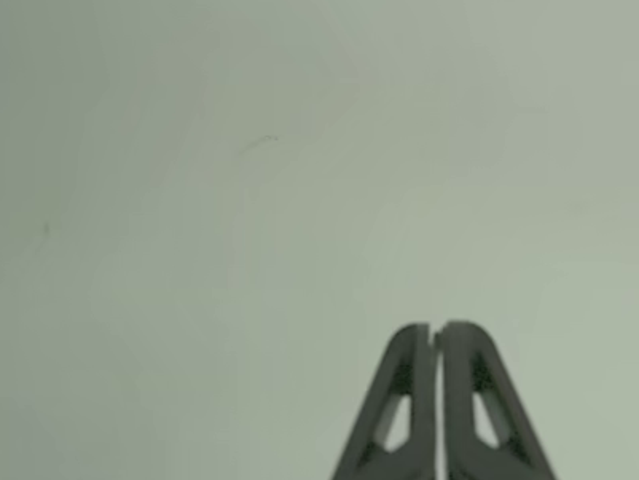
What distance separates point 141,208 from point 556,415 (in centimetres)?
40.1

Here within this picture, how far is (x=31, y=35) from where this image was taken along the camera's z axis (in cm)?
60.0

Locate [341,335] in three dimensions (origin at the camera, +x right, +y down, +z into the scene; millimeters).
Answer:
(21, 83, 672)

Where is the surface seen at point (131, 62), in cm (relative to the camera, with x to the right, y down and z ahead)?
(-13.4, -12.9, 59.6)

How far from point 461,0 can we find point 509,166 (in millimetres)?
127

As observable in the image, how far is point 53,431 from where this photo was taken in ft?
2.505

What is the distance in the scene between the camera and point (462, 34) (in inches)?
21.66

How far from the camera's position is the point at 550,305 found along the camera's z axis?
631 millimetres

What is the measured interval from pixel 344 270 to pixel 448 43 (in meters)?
0.200

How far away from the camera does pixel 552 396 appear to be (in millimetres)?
667

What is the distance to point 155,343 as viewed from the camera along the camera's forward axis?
0.704 metres

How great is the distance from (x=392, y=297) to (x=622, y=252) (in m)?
0.191

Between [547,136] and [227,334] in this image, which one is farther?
[227,334]

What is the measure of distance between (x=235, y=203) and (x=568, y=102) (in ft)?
0.880

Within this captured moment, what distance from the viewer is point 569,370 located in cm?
65.6

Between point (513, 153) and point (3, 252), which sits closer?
point (513, 153)

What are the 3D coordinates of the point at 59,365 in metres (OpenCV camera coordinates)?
(-0.230, 0.114, 0.728)

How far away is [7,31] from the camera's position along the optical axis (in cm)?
60.0

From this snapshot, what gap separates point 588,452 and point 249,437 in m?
0.318

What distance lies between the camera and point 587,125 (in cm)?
56.3
